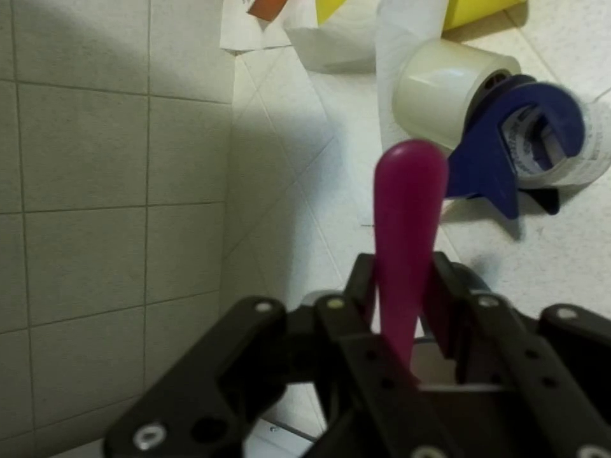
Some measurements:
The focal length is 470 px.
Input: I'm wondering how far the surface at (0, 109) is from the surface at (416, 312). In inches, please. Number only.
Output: 14.6
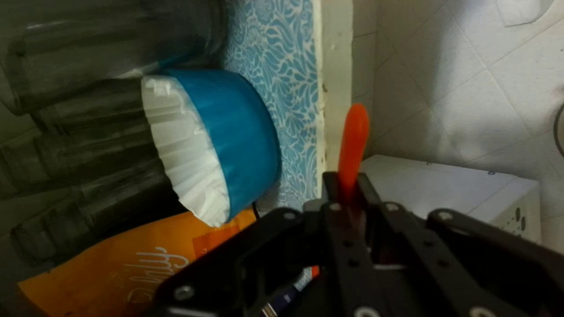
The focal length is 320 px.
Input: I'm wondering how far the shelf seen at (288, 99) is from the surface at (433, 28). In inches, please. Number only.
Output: 15.6
